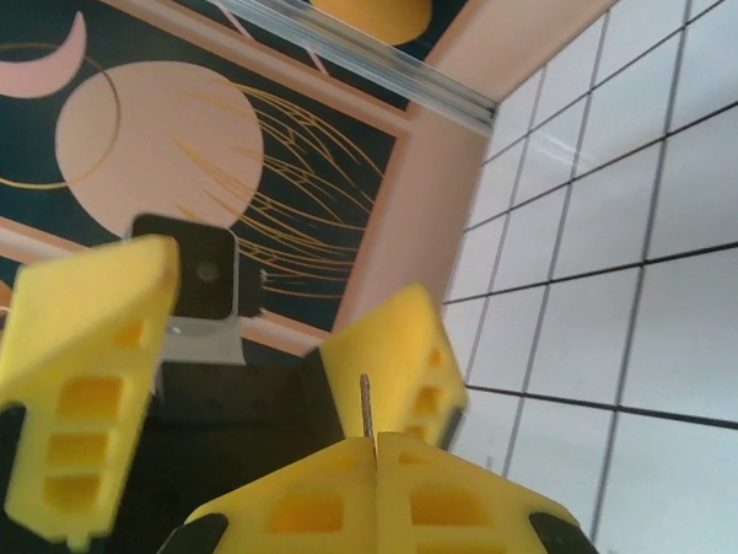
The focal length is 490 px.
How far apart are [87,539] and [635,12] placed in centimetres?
55.1

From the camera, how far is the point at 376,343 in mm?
147

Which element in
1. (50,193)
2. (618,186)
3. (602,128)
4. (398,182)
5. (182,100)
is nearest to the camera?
(618,186)

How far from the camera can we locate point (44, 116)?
586 mm

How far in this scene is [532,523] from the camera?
0.060 meters

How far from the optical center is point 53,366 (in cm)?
8.5

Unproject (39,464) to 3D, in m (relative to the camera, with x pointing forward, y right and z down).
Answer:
(0.090, -0.062, 0.036)

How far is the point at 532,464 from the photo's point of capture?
36.0 centimetres

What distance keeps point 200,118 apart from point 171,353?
0.551 m

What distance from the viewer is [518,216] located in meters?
0.517

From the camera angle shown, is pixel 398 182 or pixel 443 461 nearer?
pixel 443 461

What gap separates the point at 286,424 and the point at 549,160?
428 mm

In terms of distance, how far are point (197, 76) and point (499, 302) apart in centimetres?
49.4

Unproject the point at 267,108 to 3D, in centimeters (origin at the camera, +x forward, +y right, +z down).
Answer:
(67.4, -14.2, -23.4)

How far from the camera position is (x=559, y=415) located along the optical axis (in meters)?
0.353

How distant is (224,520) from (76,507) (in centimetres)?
5.7

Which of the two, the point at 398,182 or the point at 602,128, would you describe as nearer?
the point at 602,128

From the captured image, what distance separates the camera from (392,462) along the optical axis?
7.7 centimetres

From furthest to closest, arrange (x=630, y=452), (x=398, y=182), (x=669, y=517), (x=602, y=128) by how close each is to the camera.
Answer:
1. (x=398, y=182)
2. (x=602, y=128)
3. (x=630, y=452)
4. (x=669, y=517)

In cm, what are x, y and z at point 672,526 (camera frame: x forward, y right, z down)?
(24.7, 15.7, 12.9)

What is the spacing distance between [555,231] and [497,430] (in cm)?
18.6

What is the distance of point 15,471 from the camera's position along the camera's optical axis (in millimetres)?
88

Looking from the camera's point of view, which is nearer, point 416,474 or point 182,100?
point 416,474
